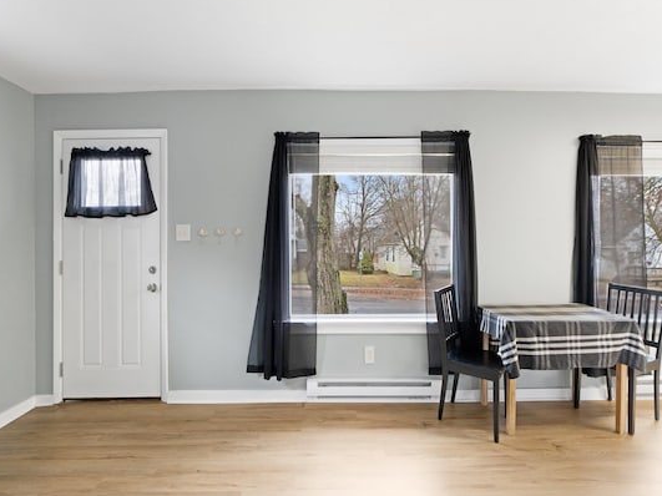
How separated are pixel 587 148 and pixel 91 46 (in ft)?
11.4

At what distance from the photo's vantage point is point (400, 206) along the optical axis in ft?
11.6

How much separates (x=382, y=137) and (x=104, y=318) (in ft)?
8.31

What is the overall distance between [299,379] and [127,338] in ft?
4.44

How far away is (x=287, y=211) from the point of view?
3.36m

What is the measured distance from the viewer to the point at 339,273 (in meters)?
3.54

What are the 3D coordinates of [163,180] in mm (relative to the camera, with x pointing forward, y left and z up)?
(3408, 1274, 519)

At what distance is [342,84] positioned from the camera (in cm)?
331

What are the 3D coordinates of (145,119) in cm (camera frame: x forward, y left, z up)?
(341, 142, 99)

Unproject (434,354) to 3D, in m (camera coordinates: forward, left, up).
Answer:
(3.37, -0.77, -0.80)

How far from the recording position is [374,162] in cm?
343

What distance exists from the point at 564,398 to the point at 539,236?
1.25m

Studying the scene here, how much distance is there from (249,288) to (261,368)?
0.60 meters

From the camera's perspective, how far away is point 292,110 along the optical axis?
342 cm

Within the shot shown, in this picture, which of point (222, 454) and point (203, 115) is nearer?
point (222, 454)

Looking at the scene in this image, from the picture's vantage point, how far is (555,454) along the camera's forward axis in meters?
2.61

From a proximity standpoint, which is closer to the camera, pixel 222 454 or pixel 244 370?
pixel 222 454

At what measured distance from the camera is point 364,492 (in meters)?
2.22

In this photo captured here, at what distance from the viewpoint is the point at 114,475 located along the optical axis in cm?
239

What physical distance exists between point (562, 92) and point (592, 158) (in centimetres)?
56
